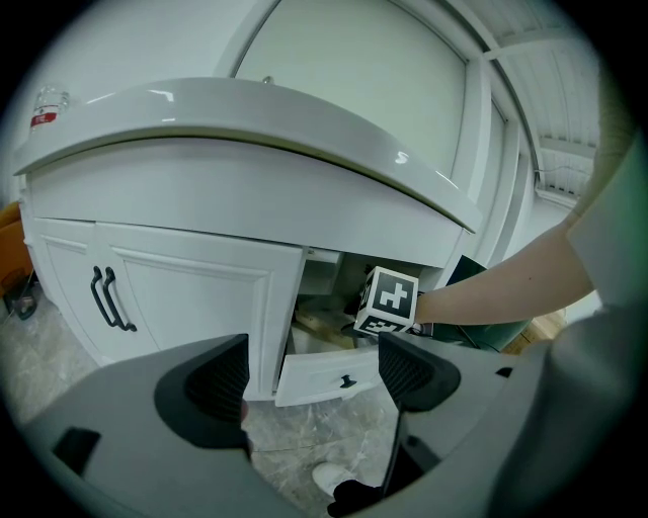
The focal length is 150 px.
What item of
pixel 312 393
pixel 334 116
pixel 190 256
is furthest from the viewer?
pixel 312 393

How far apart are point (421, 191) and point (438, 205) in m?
0.049

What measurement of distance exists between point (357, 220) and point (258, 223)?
10.6cm

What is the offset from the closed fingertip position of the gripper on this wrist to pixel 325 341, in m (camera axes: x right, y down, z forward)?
(0.001, 0.161, 0.257)

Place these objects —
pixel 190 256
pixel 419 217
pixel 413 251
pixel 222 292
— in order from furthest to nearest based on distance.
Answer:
pixel 413 251 → pixel 419 217 → pixel 222 292 → pixel 190 256

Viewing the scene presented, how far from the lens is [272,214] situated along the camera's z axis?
141mm

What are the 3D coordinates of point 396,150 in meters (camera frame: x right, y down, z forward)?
(0.077, -0.114, 0.130)

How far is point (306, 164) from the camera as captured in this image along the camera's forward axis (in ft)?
0.415

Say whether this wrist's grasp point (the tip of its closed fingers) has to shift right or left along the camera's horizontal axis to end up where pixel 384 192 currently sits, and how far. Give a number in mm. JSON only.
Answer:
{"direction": "right", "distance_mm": 63}

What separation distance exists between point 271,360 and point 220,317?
0.444ft

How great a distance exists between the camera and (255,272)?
0.164 m

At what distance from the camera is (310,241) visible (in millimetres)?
164

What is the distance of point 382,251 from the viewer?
0.198m

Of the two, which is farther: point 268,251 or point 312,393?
point 312,393

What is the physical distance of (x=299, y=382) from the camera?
0.225m

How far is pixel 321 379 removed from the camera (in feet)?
0.793

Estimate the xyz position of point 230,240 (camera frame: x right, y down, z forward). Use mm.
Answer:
(-93, -19, 140)

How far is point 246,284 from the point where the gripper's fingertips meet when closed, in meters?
0.115

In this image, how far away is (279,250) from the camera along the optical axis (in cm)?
16.0

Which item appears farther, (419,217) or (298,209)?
(419,217)

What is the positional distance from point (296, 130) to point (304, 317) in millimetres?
373

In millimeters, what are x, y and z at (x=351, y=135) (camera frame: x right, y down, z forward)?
(27, -111, 113)

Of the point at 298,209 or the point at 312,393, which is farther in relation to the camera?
the point at 312,393

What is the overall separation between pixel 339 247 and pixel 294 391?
0.943 feet

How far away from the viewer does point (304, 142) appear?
107mm

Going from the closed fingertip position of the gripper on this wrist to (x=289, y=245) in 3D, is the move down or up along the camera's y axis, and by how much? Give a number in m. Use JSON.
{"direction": "up", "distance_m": 0.068}

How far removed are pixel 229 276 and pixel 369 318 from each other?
17.2 cm
